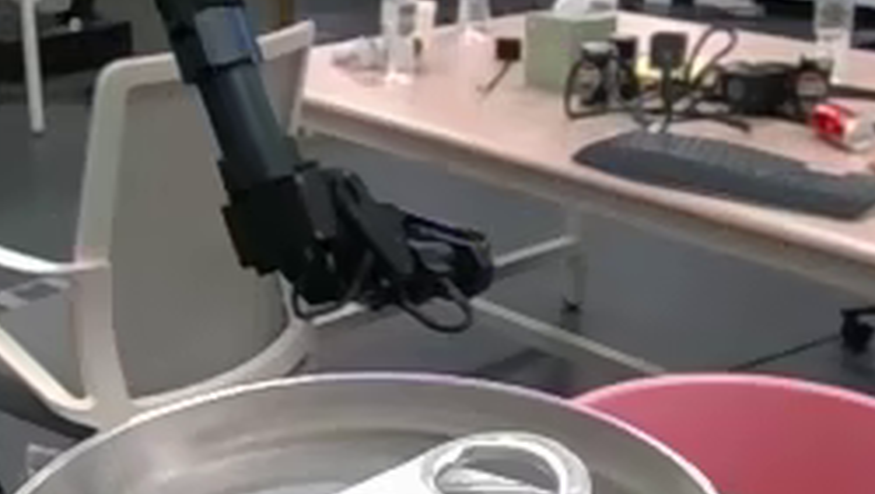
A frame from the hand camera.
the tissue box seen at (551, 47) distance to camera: 239cm
